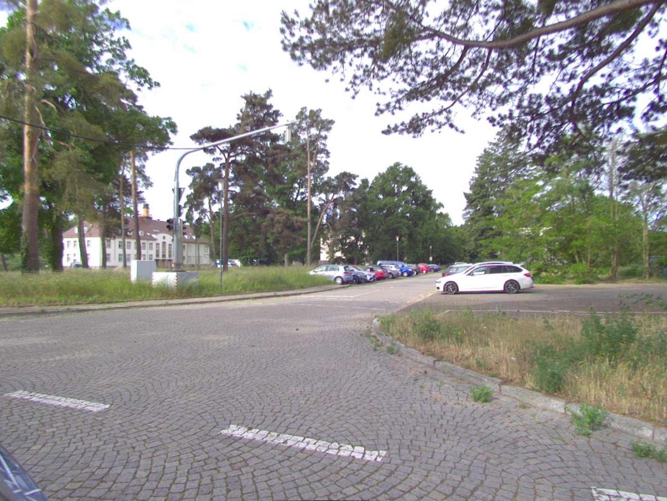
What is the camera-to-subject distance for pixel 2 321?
12.2 meters

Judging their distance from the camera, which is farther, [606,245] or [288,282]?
[606,245]

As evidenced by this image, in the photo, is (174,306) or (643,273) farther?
(643,273)

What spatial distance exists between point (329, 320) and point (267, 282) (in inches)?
456

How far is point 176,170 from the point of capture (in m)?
19.0

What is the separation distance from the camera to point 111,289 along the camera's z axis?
1659 cm

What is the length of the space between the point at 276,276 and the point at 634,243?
816 inches

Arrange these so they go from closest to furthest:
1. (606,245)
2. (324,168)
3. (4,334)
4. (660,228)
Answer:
(4,334) → (660,228) → (606,245) → (324,168)

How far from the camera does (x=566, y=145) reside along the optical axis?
1337cm

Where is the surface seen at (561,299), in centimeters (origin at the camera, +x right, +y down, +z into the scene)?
(902, 189, 1661)

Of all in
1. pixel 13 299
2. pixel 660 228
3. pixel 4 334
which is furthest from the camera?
pixel 660 228

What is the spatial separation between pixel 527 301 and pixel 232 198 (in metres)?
26.7

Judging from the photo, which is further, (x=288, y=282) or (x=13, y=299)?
(x=288, y=282)

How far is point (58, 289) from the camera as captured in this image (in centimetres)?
1561

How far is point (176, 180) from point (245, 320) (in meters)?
10.3

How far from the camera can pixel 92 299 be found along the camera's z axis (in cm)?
1597

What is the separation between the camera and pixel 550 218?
2576 centimetres

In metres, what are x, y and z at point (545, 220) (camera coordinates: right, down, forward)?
(13.56, -1.87, 26.85)

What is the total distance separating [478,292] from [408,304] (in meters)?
5.08

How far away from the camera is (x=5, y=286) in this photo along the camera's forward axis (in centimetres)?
1504

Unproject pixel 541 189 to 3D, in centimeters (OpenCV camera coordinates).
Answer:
(1327, -377, 2673)

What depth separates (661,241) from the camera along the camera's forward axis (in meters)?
22.9

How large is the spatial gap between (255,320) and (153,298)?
312 inches
